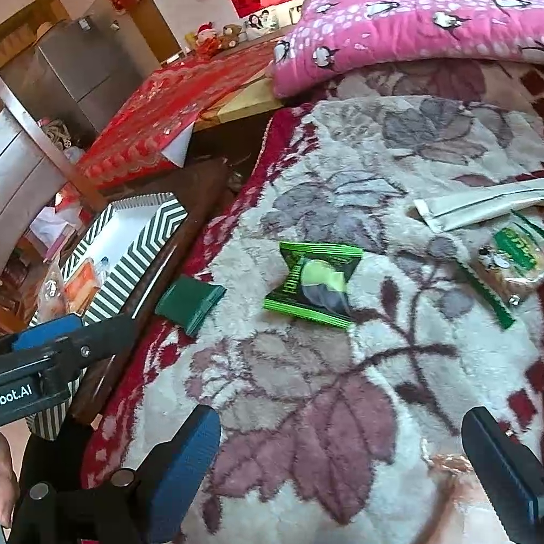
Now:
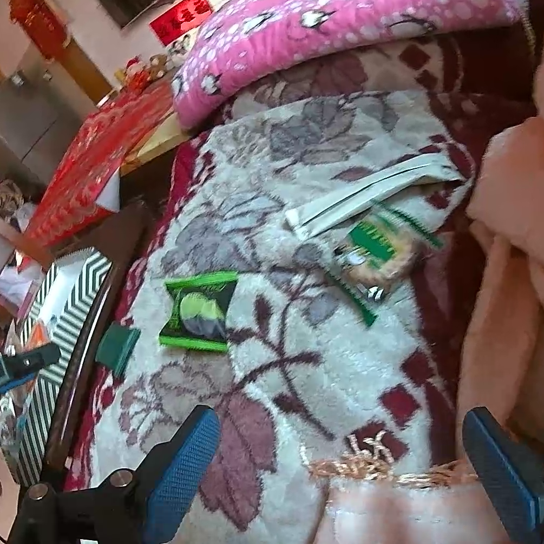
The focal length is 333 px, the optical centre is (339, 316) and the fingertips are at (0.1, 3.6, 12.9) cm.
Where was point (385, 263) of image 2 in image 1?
[527, 273]
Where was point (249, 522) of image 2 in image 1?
[353, 515]
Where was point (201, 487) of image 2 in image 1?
[294, 474]
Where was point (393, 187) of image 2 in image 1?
[522, 202]
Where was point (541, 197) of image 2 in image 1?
out of view
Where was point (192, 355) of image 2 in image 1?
[300, 326]
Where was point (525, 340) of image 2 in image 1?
out of view
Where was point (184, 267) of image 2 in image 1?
[291, 232]
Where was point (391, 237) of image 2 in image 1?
[532, 249]
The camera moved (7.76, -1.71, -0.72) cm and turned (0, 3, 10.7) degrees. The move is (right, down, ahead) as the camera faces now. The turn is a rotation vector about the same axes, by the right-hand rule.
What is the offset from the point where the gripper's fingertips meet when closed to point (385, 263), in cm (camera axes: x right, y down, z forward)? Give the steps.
In image 1: (527, 273)
Lens distortion: too large to triangulate
Estimated depth ≈ 20.6 cm
Right of the camera = (x − centre x) × depth ÷ focal length = (385 − 339) × 20.6 ÷ 333 = 2.8 cm
Down from the camera = (y − centre y) × depth ÷ focal length = (263 − 316) × 20.6 ÷ 333 = -3.3 cm
From the fingertips = (right, down, depth) − fingertips = (2.8, -3.3, 20.6) − (0.1, 3.6, 12.9) = (2.7, -6.9, 7.7) cm
Would the fingertips close on that exact spot? no
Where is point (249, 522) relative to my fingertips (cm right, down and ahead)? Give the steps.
In image 1: (353, 515)
Lens distortion: too large to triangulate
Estimated depth ≈ 17.8 cm
Right of the camera ≈ -5.7 cm
Down from the camera ≈ 13.1 cm
From the fingertips = (right, down, depth) − fingertips = (-5.7, 13.1, 17.8) − (0.1, 3.6, 12.9) = (-5.8, 9.5, 4.9) cm
Would the fingertips close on that exact spot? no
